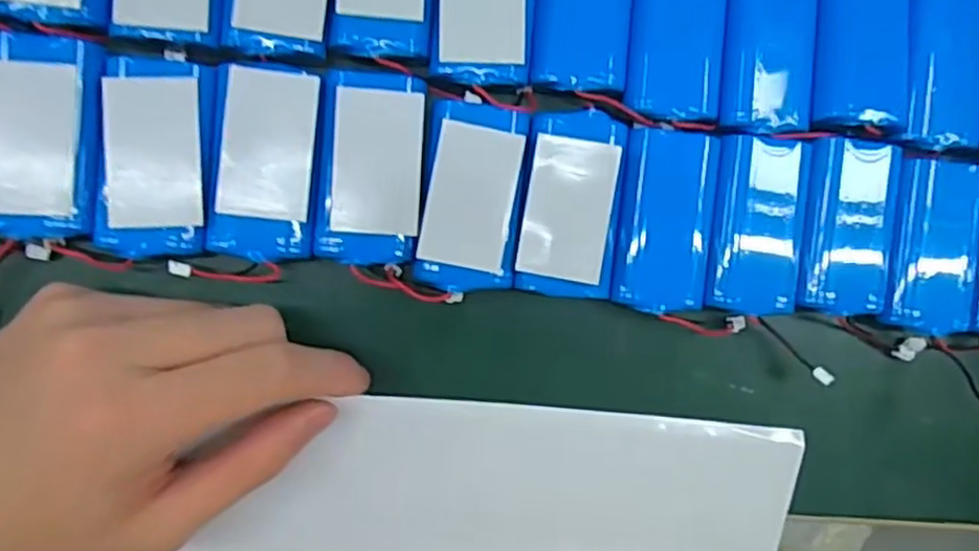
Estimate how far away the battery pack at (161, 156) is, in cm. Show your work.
Edges: (160, 58), (149, 257)
Real size: about 6.9 cm
Size in pixels = sqrt((160 - 149)^2 + (257 - 58)^2) = 199 px
Focal length: about 740 px
Distance from the camera = focal length * real size / size in pixels = 740 * 6.9 / 199 = 25.7 cm
